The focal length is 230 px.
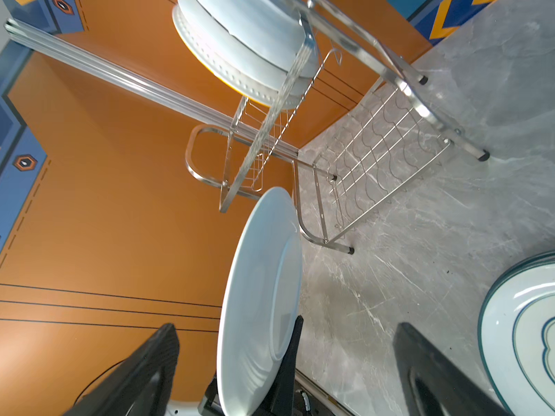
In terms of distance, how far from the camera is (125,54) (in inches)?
28.67

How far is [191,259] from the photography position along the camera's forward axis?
2.652ft

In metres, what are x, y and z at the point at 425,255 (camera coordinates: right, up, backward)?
(0.259, -0.077, -0.397)

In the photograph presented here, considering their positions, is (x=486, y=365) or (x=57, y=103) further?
(x=57, y=103)

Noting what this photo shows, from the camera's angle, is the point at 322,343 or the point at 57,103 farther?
the point at 57,103

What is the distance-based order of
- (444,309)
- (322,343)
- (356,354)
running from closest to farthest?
(444,309) < (356,354) < (322,343)

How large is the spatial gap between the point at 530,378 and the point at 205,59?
18.88 inches

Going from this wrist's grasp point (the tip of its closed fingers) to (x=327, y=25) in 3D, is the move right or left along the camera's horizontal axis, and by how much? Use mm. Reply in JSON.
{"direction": "right", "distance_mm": 56}

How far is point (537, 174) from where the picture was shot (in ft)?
0.945

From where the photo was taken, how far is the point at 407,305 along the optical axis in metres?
0.405

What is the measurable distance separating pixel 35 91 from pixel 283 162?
2.635 feet

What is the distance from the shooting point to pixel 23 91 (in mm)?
685

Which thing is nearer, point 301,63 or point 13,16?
point 301,63

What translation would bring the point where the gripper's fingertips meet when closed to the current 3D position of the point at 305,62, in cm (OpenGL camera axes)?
(2.6, 19.1, -14.5)

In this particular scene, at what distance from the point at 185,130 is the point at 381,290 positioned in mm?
798

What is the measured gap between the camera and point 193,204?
839 mm

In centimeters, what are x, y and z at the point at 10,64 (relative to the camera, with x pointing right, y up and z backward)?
(-73.7, 37.4, -67.5)

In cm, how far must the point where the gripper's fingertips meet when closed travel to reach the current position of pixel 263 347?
9.8

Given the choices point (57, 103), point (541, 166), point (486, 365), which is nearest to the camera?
point (486, 365)

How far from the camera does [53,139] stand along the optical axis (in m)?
0.699

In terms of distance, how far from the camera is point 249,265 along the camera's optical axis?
157 mm

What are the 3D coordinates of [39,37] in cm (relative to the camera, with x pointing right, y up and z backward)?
(-68.2, 46.1, -69.5)

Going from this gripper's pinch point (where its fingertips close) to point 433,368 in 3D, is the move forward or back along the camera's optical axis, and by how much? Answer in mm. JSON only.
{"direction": "back", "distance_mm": 25}

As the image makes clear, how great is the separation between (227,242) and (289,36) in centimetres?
70.3

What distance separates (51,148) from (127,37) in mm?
366

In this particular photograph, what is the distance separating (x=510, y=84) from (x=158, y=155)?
0.901m

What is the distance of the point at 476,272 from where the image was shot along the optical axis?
12.80 inches
